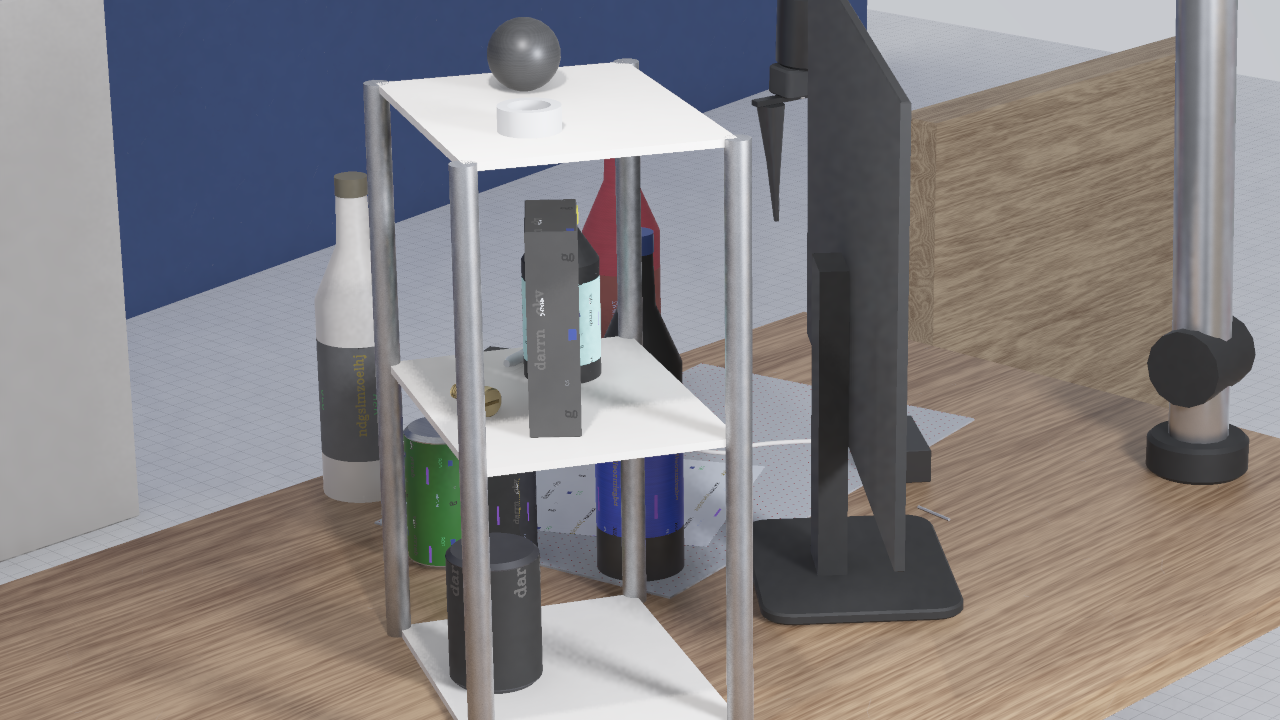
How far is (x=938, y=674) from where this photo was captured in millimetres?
2447

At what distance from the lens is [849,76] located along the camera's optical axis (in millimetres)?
2501

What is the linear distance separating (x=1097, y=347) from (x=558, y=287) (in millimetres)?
2468

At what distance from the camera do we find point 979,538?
272.2 centimetres

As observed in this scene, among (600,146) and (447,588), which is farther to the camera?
(447,588)

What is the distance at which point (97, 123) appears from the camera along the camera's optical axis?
465.5cm

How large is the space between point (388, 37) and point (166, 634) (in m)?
3.920

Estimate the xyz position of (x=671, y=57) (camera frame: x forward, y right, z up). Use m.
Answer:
(7.216, 0.074, 0.711)

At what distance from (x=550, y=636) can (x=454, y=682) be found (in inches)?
4.53

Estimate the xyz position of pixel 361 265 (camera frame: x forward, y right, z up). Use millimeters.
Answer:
(2773, -252, 85)

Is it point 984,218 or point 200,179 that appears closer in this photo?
point 984,218

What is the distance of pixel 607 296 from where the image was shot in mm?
2982

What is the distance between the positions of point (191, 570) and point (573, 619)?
361 millimetres

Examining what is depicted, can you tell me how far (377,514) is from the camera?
279.8cm

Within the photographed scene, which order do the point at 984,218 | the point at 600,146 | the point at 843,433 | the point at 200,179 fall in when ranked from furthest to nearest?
the point at 200,179, the point at 984,218, the point at 843,433, the point at 600,146

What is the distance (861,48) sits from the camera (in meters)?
2.420

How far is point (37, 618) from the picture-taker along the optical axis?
101.58 inches
